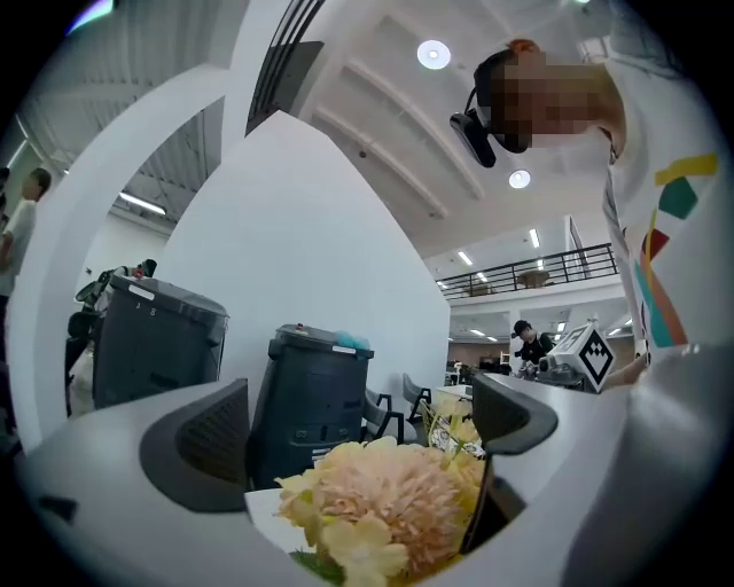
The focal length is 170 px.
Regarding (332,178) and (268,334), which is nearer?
(268,334)

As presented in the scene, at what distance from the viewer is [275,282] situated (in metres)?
1.452

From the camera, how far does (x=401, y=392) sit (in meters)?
2.174

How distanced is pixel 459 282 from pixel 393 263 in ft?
13.392

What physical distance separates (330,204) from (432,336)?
2.530 metres

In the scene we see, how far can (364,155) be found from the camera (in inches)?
158.45

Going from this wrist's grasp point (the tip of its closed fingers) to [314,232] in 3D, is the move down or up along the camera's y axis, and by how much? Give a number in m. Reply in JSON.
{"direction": "up", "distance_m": 0.729}

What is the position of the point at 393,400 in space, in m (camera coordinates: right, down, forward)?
(0.374, 1.386, 2.072)

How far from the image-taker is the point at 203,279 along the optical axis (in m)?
1.082

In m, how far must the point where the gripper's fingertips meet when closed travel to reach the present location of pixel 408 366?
2.495

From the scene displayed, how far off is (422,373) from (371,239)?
2141 mm

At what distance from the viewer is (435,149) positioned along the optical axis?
158.93 inches

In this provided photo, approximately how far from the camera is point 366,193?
2299mm

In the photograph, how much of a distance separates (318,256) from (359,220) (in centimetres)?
80.5

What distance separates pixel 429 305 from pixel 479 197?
5.300 metres

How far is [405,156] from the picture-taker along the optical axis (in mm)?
4432

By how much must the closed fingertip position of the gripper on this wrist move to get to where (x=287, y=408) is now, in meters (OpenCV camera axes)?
(-0.369, 0.469, 0.570)

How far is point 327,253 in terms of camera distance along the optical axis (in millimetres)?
1795

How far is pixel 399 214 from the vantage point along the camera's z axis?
6.658 metres

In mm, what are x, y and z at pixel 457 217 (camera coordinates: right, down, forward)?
(3540, -3053, 5936)

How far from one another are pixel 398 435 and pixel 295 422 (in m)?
0.724

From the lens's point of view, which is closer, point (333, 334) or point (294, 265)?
point (333, 334)

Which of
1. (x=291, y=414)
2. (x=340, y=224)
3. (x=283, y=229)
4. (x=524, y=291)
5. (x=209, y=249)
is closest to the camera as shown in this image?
(x=291, y=414)

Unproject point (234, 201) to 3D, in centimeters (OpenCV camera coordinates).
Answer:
(-120.9, -87.7, 126.2)

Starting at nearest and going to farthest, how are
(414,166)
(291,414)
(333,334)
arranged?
(291,414)
(333,334)
(414,166)

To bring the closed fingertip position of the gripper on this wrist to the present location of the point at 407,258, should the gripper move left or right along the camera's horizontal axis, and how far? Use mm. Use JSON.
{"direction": "right", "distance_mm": 651}

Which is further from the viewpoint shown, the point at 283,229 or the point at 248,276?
the point at 283,229
